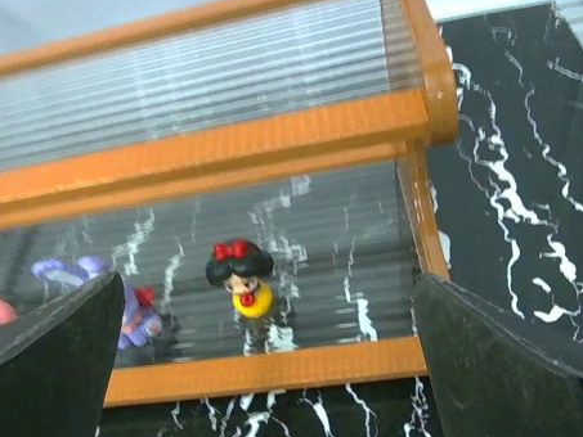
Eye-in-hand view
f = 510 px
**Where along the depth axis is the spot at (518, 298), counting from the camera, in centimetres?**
Roughly 30.9 centimetres

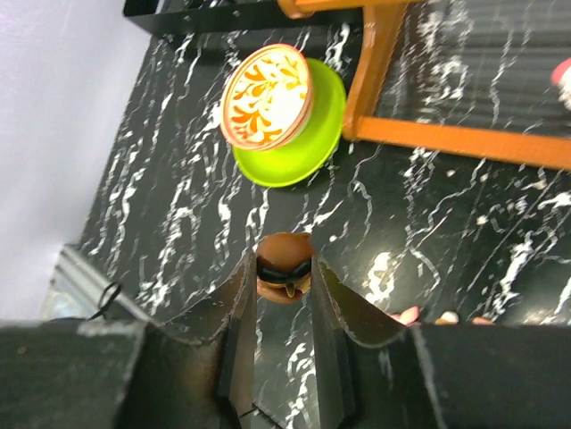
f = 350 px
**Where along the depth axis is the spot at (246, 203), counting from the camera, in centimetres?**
Roughly 42.9 centimetres

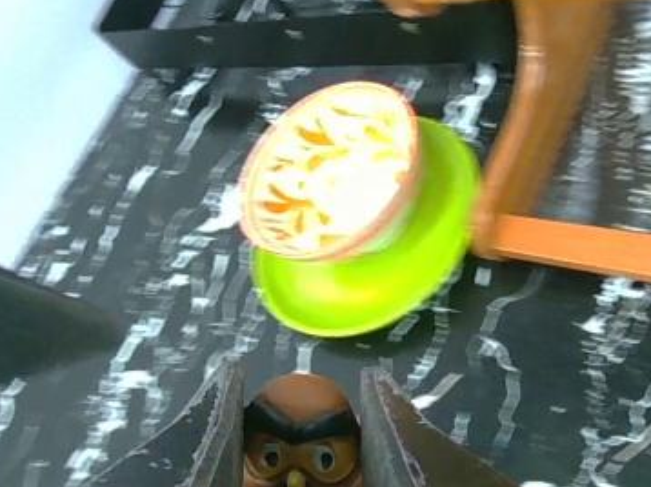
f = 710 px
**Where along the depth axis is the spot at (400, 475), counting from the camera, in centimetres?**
Roughly 8.8 centimetres

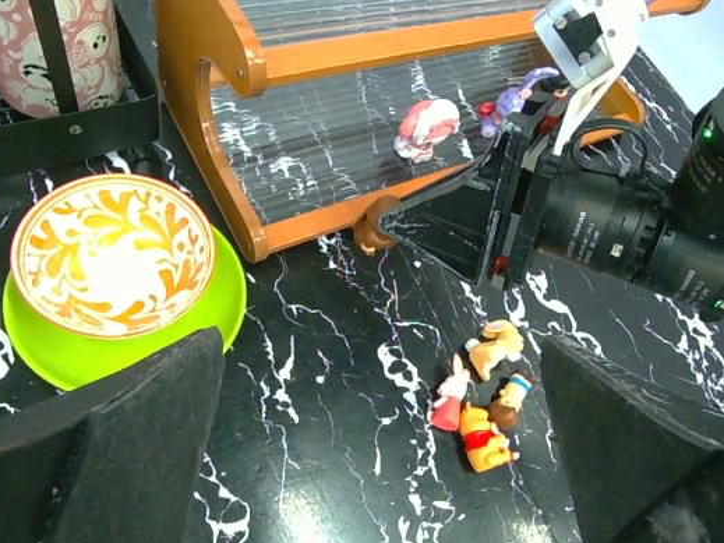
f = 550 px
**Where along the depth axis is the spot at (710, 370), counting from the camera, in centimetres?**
Roughly 51.1 centimetres

